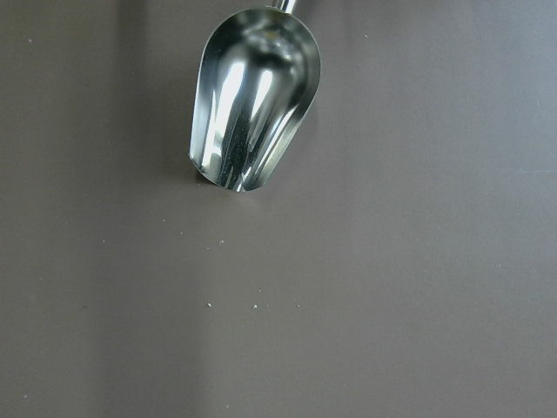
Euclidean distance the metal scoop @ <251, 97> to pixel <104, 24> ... 15cm
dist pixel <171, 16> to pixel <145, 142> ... 11cm
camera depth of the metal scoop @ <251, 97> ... 33cm
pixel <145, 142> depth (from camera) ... 35cm
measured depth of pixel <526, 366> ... 35cm
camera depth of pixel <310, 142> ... 36cm
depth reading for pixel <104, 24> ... 36cm
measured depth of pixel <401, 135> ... 36cm
